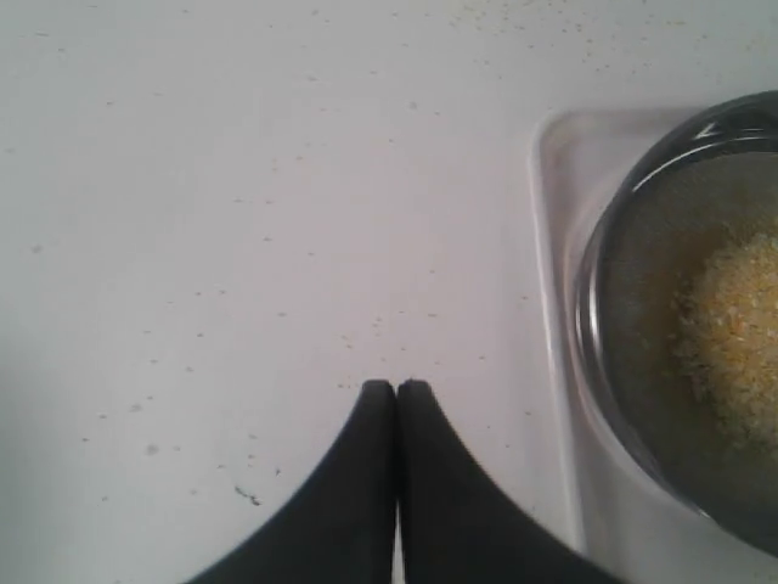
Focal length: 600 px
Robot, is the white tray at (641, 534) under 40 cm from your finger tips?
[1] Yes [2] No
[1] Yes
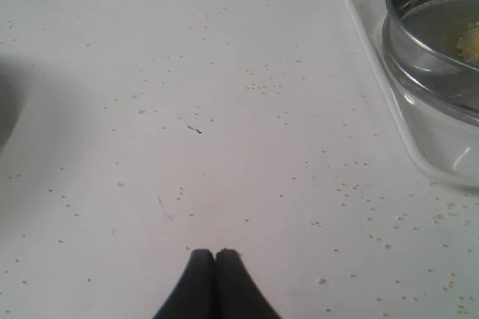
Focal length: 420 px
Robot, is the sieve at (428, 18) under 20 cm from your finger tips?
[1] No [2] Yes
[1] No
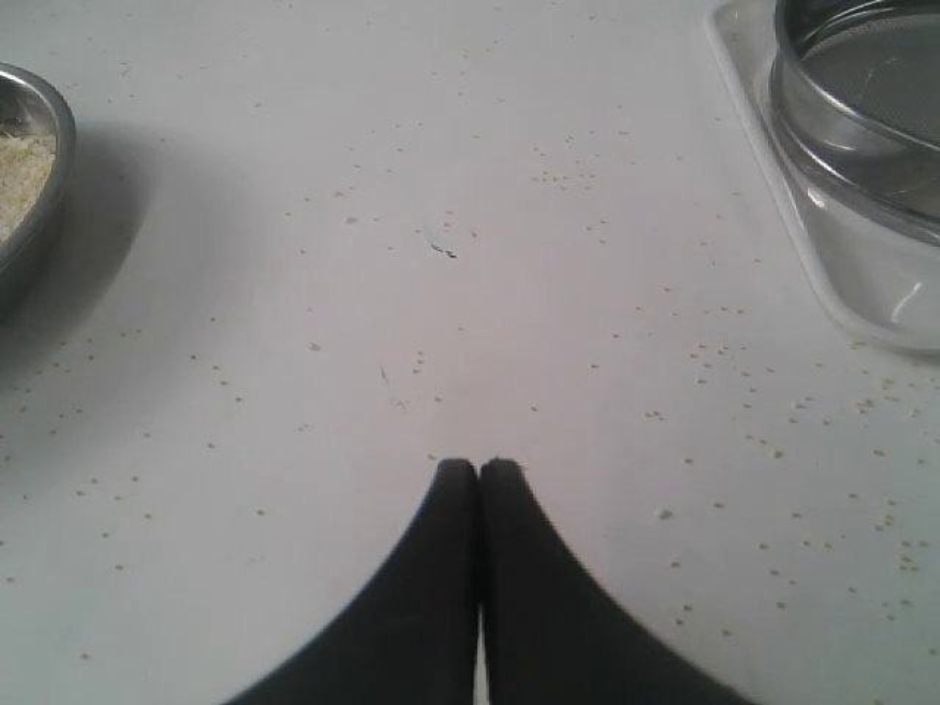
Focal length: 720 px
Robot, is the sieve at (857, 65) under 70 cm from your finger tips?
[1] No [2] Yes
[2] Yes
